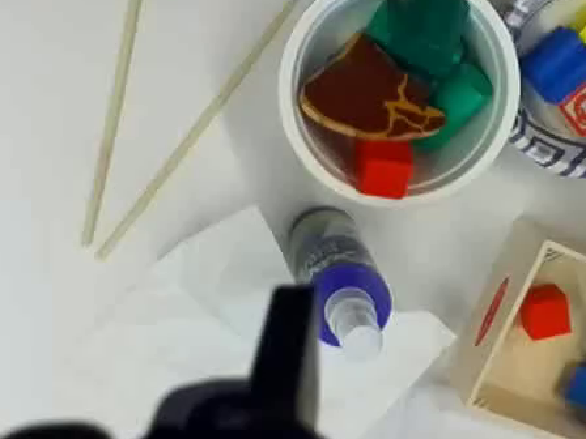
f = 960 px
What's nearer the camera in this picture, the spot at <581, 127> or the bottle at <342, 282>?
It's the bottle at <342, 282>.
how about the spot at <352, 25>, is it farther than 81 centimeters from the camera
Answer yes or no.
No
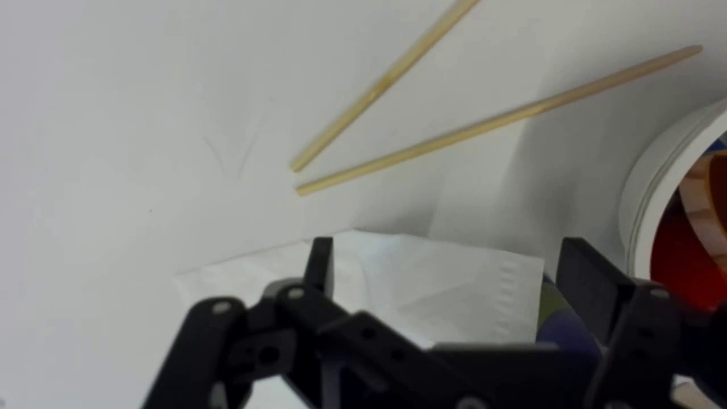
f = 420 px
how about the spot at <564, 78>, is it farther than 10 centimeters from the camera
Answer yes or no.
Yes
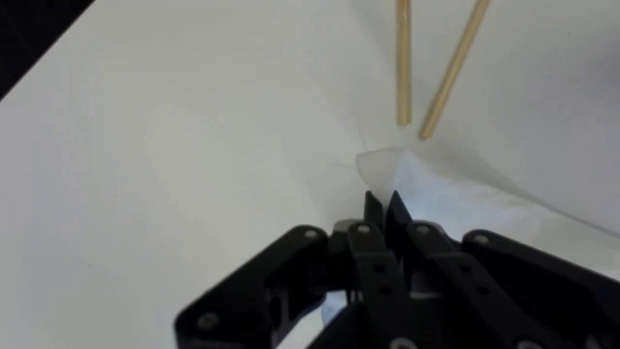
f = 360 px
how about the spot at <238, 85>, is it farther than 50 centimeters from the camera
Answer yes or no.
No
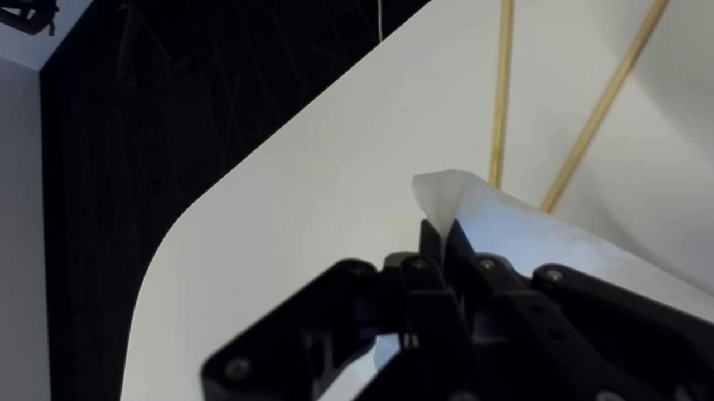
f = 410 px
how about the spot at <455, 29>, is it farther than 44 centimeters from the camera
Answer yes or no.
No
